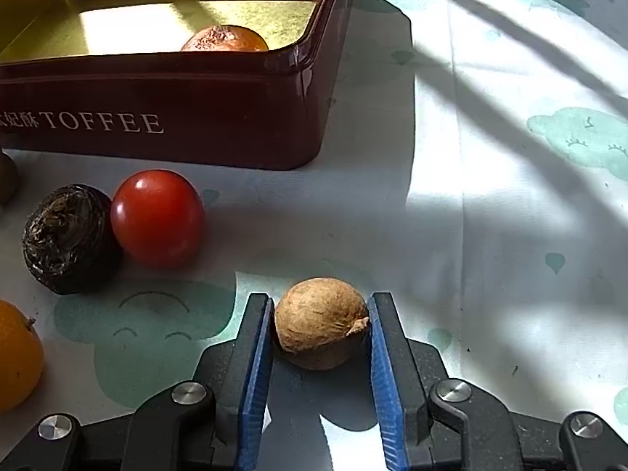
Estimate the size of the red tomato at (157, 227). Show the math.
True size ≈ 3.0 cm
Edges: (157, 170), (157, 268)
Size in the image = 268 − 170 = 98 px
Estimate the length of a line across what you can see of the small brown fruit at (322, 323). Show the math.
True size ≈ 2.4 cm
Edges: (316, 278), (328, 368)
Size in the image = √((328 − 316)² + (368 − 278)²) = 91 px
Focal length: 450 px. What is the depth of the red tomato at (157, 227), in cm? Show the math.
Distance = focal length × true size ÷ size in the image = 450 × 3.0 ÷ 98 = 13.8 cm
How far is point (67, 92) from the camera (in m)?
0.149
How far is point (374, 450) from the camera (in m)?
0.104
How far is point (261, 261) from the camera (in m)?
0.143
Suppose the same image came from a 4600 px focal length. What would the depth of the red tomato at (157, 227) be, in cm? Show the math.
Distance = focal length × true size ÷ size in the image = 4600 × 3.0 ÷ 98 = 140.8 cm
